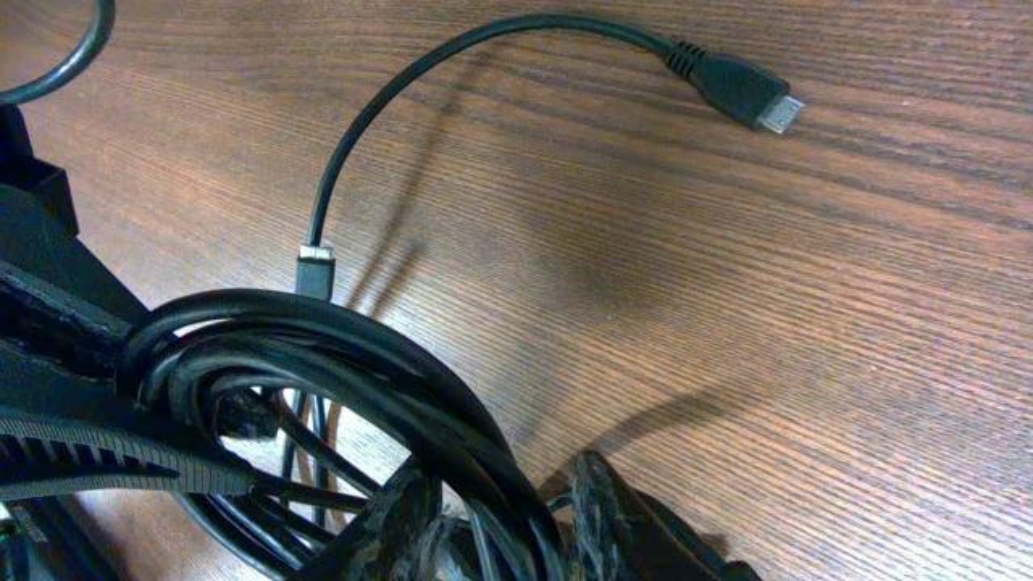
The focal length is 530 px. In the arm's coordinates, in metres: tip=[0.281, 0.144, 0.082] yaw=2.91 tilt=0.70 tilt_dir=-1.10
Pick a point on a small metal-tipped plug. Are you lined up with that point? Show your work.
Small metal-tipped plug: at (759, 94)
Spot straight below the gripper: (519, 476)
Gap right in the picture ≈ 0.040 m
Gap up in the picture ≈ 0.100 m
Picture right, in the arm's axes = (cos(yaw), sin(yaw)) = (cos(2.91), sin(2.91)) = (-0.973, 0.230)
Picture up, in the arm's axes = (-sin(yaw), cos(yaw)) = (-0.230, -0.973)
Move = gap right * picture right + gap up * picture up = 0.040 * (-0.973, 0.230) + 0.100 * (-0.230, -0.973) = (-0.062, -0.088) m
New position = tip + move = (0.281, 0.144) + (-0.062, -0.088) = (0.219, 0.056) m
Distance to move = sqrt((-0.062)^2 + (-0.088)^2) = 0.108 m
Lined up (within 0.02 m)? 0.108 >= 0.02, so no
